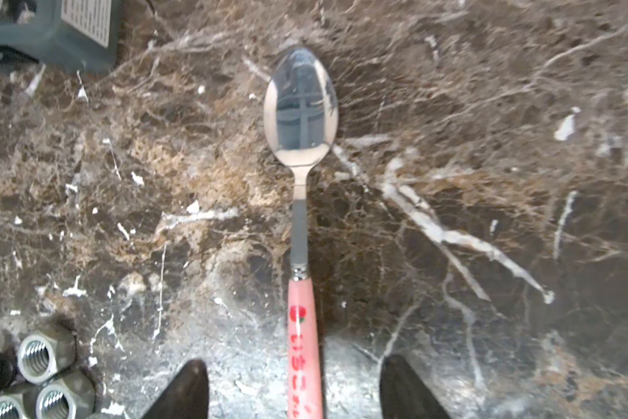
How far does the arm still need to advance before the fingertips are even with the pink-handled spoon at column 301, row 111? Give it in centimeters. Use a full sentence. The pink-handled spoon at column 301, row 111 lies ahead of the gripper tips, along the gripper axis, by 7.8 cm.
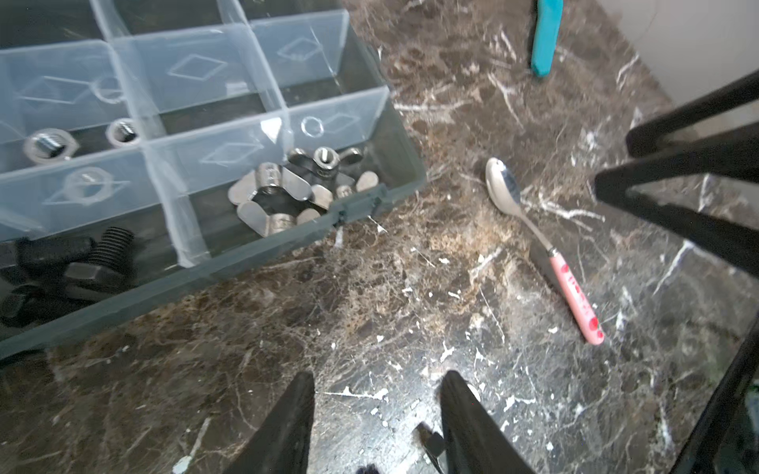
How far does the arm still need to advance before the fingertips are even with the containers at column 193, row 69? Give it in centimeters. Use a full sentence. The containers at column 193, row 69 lies ahead of the gripper tips, along the gripper axis, by 14.3 cm.
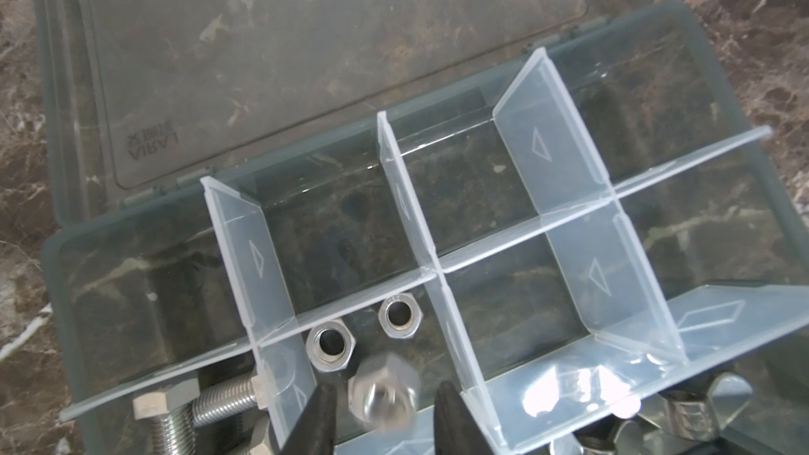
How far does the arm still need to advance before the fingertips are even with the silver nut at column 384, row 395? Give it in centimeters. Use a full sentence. The silver nut at column 384, row 395 lies ahead of the gripper tips, along the gripper axis, by 3.5 cm.
